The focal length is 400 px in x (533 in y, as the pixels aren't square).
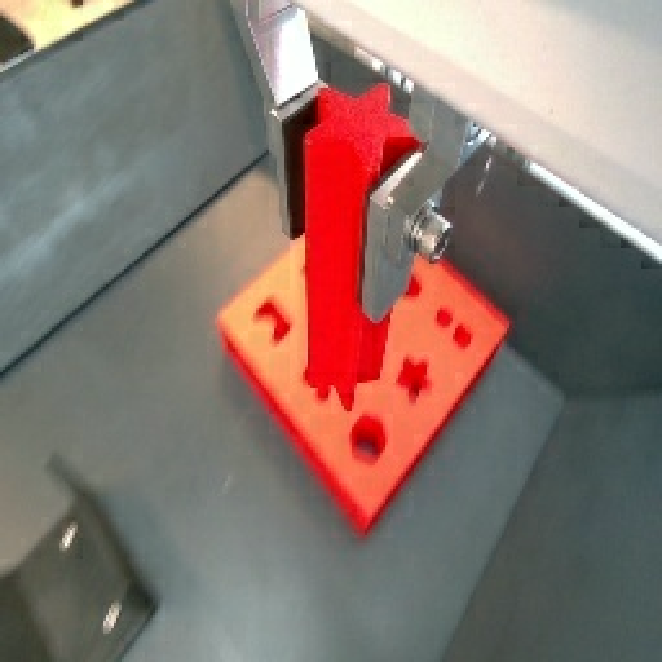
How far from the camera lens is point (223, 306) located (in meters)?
0.511

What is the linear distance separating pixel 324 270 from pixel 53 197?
48.7 cm

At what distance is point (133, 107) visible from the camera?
0.530m

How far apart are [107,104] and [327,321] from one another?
50.2cm

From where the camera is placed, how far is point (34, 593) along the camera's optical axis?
36.6 centimetres

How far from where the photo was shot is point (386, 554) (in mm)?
391

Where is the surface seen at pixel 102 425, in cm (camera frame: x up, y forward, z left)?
(-7.8, 44.2, 24.4)

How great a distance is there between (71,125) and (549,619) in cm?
63.6

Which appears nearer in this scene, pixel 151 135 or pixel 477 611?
pixel 477 611

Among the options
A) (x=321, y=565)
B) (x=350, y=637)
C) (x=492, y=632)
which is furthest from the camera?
(x=321, y=565)

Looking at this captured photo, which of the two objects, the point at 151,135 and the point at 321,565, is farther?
the point at 151,135

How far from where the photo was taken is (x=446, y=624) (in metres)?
0.366

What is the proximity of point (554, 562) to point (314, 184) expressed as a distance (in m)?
0.352

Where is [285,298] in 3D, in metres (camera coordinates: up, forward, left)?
(0.027, 0.454, 0.042)

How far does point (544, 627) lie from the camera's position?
31.8 cm

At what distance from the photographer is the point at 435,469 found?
0.427 meters

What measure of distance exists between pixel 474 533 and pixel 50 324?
1.689ft

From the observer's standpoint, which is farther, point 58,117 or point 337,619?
point 58,117

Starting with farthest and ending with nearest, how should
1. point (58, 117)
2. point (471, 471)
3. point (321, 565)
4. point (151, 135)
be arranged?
1. point (151, 135)
2. point (58, 117)
3. point (471, 471)
4. point (321, 565)

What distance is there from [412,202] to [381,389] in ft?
1.031

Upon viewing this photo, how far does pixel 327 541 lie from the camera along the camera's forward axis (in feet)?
1.297

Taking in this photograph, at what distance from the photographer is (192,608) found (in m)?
0.368

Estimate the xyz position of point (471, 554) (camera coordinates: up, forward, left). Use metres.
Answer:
(-0.164, 0.391, -0.145)
